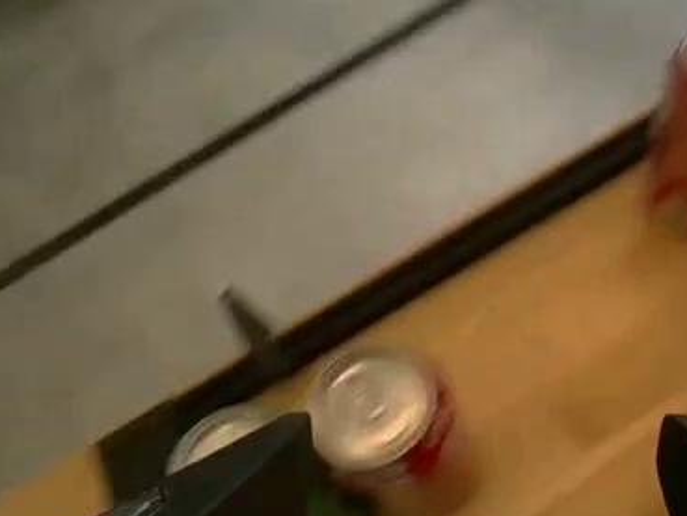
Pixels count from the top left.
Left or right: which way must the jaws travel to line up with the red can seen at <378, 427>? left
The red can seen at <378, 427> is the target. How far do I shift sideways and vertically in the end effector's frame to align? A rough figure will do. left by 3 cm; down by 7 cm
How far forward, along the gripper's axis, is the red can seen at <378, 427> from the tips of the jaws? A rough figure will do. 13 cm
